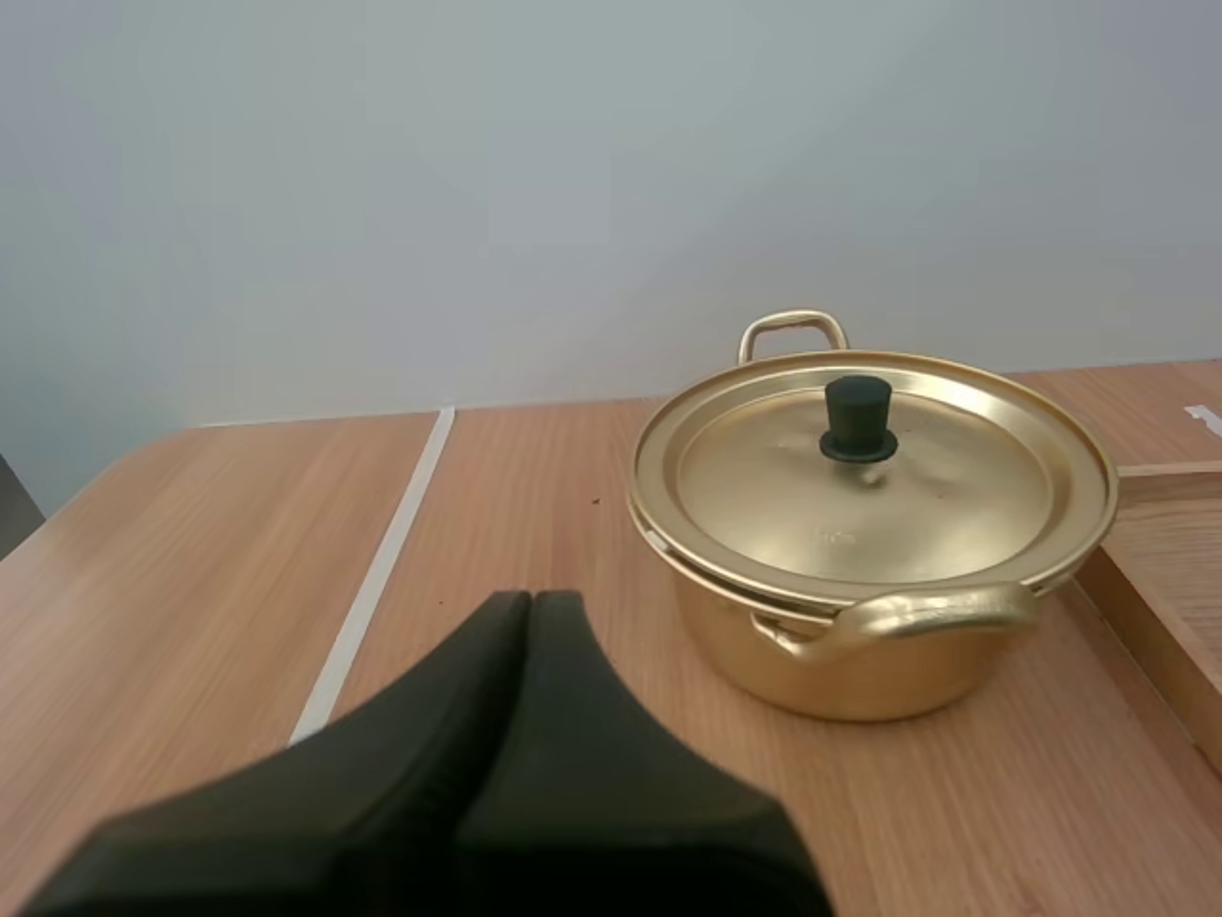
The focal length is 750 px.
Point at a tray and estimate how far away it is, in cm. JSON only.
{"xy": [1152, 577], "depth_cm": 30.0}
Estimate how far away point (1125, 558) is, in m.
0.29
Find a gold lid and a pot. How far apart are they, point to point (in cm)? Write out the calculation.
Gold lid: pixel (995, 491), depth ≈ 25.7 cm
Pot: pixel (863, 516), depth ≈ 25.0 cm
Difference in the image plane ≈ 4.9 cm
Depth difference = 25.7 - 25.0 = 0.7 cm
Distance = sqrt(difference in the image plane^2 + depth difference^2) = sqrt(4.9^2 + 0.7^2) = 4.9 cm
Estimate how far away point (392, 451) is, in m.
0.46
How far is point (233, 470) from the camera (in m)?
0.46
